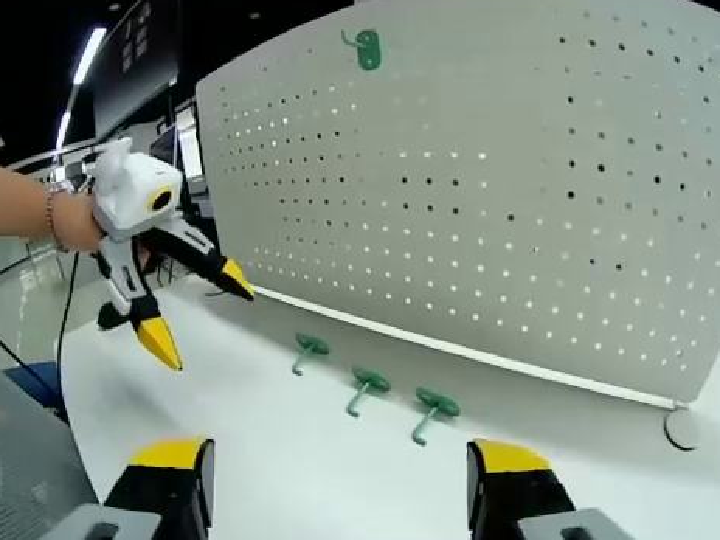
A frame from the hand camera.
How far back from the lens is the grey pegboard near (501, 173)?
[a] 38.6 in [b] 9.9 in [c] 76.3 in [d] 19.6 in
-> b
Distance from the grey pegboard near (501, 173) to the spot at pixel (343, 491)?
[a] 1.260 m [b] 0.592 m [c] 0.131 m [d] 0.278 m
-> d
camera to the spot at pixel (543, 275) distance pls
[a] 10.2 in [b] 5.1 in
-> a
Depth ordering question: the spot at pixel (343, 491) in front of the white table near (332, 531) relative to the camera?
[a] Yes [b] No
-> b
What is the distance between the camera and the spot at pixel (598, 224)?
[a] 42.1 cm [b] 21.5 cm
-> b
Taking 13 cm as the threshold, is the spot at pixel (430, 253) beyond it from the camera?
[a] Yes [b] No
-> a
